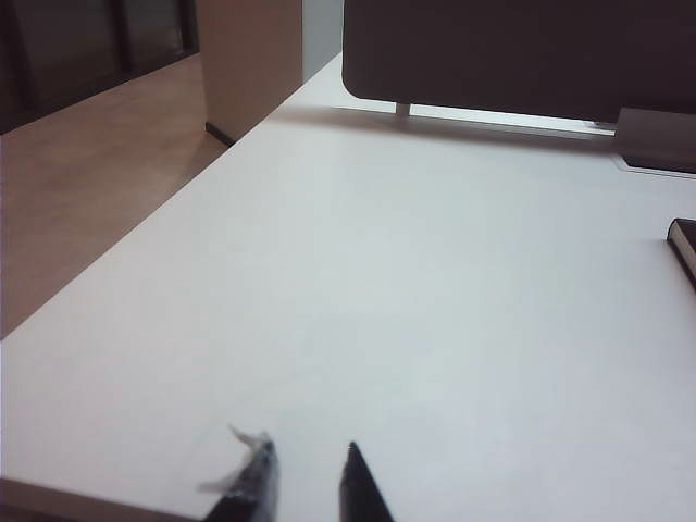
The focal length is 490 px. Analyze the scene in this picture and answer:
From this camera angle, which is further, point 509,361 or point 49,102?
point 49,102

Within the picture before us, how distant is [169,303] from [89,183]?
199.8 centimetres

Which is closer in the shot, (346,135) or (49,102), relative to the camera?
(346,135)

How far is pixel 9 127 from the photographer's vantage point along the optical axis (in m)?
2.609

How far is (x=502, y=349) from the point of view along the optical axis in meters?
0.337

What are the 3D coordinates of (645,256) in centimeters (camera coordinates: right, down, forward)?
(26.3, -0.6, 45.3)

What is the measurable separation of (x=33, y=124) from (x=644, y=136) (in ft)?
9.690

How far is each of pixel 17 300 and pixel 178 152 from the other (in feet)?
3.916

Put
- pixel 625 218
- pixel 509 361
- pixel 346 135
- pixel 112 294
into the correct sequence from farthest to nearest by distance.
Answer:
pixel 346 135 → pixel 625 218 → pixel 112 294 → pixel 509 361

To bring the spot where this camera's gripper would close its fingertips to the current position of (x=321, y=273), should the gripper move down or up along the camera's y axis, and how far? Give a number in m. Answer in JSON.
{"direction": "up", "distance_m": 0.029}

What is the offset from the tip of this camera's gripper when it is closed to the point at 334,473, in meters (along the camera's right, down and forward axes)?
(-0.002, 0.069, 0.156)

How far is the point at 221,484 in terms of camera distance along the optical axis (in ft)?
0.797

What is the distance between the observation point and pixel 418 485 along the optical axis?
248 millimetres

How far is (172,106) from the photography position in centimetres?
303.3

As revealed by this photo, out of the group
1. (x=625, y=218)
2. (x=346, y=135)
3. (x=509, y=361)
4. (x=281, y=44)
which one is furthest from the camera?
(x=281, y=44)

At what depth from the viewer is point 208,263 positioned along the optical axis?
1.335 feet

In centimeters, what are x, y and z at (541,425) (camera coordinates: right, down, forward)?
(10.5, 9.3, 28.4)

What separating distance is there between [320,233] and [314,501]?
10.39 inches

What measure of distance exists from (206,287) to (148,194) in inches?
71.32

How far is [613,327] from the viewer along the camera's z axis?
0.363 m

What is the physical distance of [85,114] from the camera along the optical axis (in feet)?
9.251

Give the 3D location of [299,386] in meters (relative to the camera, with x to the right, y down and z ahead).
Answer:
(-0.035, 0.075, 0.299)

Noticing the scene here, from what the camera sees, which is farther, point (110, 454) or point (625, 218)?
point (625, 218)

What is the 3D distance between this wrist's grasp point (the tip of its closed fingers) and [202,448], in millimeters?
189

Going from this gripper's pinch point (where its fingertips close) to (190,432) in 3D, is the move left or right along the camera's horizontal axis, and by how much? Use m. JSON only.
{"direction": "left", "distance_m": 0.081}

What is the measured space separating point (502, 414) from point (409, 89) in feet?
1.973

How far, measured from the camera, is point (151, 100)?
3104 mm
